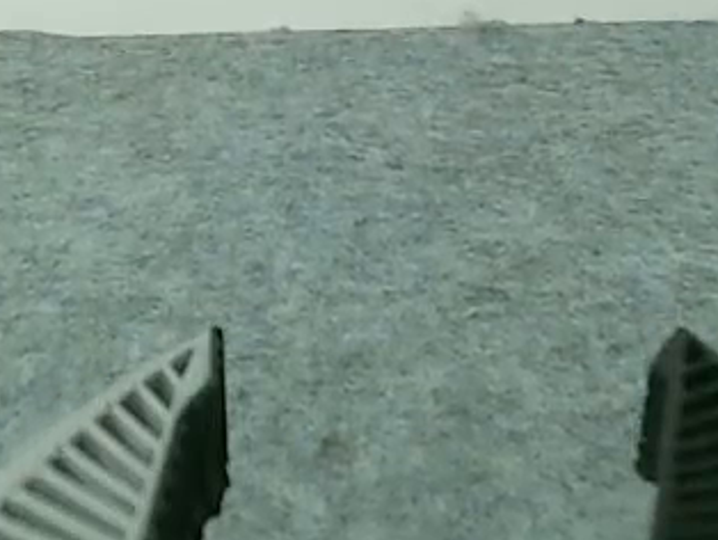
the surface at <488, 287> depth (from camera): 0.293 m
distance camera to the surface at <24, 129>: 0.354 m
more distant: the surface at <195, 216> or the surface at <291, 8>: the surface at <291, 8>
